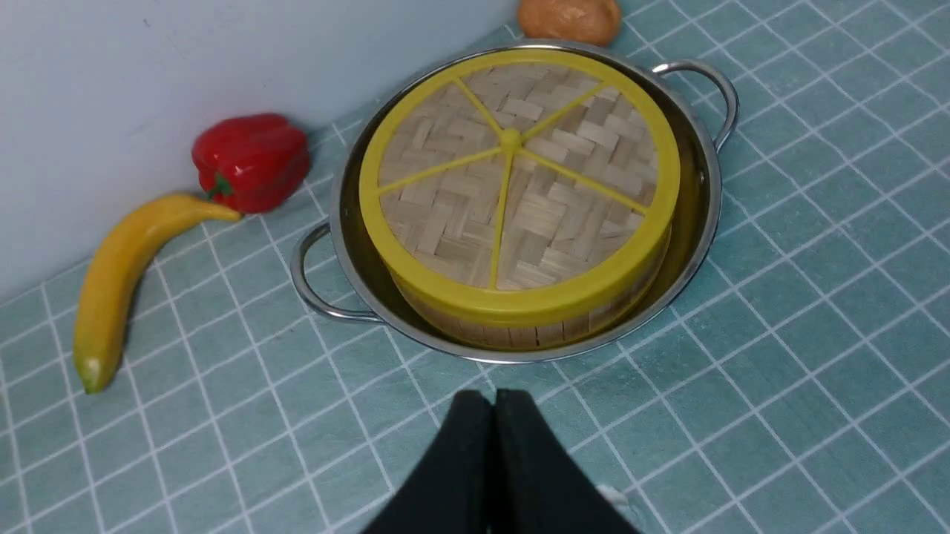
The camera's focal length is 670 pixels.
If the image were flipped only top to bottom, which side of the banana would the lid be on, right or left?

right

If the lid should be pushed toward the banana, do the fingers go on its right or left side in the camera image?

right

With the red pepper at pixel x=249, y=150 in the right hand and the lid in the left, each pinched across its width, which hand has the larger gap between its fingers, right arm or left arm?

left arm

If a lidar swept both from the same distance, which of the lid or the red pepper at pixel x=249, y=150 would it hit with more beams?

the lid

